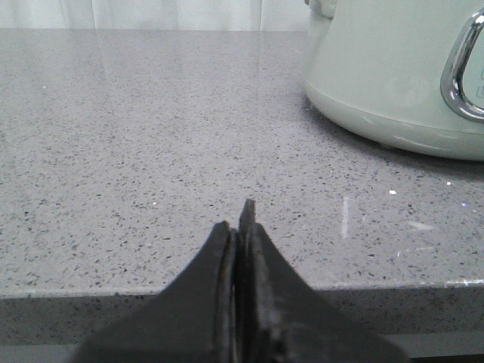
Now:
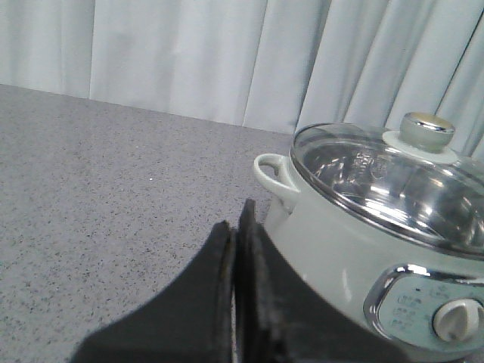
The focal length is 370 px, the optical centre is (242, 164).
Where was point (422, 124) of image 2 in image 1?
out of view
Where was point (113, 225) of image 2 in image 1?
[134, 104]
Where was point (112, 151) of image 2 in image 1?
[124, 58]
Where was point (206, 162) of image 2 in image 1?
[226, 57]
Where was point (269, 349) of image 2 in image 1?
on the gripper
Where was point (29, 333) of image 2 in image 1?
[54, 181]
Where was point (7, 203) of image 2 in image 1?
[20, 98]
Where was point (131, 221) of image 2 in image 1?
[154, 100]
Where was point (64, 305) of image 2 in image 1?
[90, 160]
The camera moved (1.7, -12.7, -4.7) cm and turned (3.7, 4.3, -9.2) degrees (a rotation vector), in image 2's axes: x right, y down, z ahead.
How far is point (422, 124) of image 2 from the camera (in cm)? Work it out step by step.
In image 1: out of view, so can't triangulate
Depth: about 33.6 cm
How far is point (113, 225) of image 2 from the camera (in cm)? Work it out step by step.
In image 1: (134, 104)
Lens distortion: small
With the camera's turn undone = (134, 104) rotated by (-3.7, -4.3, 9.2) degrees = (114, 108)
Disparity in y = 108 - 225 = -117 px
Pixels from centre = 108 - 164 = -56 px
Depth = (focal length * move down - pixels from centre * move ahead) / disparity = (370 * (-12.7) - (-56) * (-4.7)) / (-117) = (-4699 - 263.2) / (-117) = -4962.2 / (-117) = 42.4 cm
